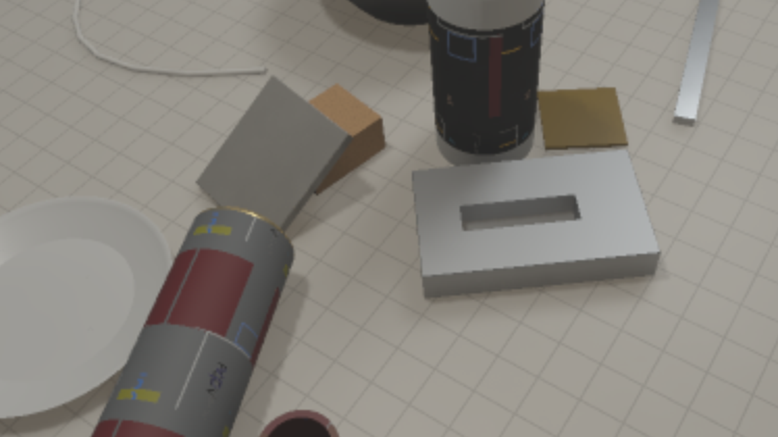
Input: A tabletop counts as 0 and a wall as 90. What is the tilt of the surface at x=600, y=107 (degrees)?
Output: 0 degrees.
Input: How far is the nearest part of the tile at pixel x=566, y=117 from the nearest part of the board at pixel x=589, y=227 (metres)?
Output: 0.020 m.
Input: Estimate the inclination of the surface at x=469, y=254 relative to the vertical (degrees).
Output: 90 degrees.
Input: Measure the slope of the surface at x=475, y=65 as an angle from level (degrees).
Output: 90 degrees.
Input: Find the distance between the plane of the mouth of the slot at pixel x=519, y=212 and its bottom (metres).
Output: 0.014 m.
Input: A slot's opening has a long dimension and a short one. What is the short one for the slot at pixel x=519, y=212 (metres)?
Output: 0.017 m.
